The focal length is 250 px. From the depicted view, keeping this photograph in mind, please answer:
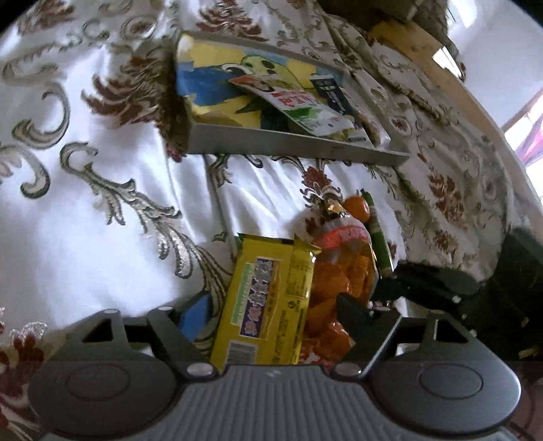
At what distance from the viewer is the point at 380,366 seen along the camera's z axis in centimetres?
5.5

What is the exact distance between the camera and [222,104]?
261 mm

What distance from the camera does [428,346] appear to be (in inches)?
2.40

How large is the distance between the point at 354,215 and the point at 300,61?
334mm

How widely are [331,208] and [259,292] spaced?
12.1cm

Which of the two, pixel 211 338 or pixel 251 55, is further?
pixel 251 55

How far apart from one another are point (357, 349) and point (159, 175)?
0.157 meters

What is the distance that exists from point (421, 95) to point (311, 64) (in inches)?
13.18

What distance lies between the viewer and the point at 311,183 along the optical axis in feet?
0.896

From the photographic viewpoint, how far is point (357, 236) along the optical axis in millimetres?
196

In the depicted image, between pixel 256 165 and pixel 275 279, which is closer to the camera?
pixel 275 279

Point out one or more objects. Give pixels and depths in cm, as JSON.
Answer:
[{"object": "yellow snack packet", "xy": [268, 299], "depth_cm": 15.1}, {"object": "white-green sachet", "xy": [305, 109], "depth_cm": 27.4}, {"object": "yellow-and-blue cartoon-bird bag", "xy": [221, 78], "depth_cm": 28.9}, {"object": "patterned tablecloth", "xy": [102, 237], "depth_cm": 10.8}]

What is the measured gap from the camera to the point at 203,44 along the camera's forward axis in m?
0.296

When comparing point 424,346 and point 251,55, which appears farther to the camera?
point 251,55

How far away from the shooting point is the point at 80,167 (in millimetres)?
111

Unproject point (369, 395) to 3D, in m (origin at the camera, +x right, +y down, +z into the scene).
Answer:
(0.021, 0.036, 0.046)

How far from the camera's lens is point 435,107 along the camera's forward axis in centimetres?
50.1

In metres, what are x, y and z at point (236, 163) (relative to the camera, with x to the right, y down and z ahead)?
(-0.035, -0.065, 0.221)
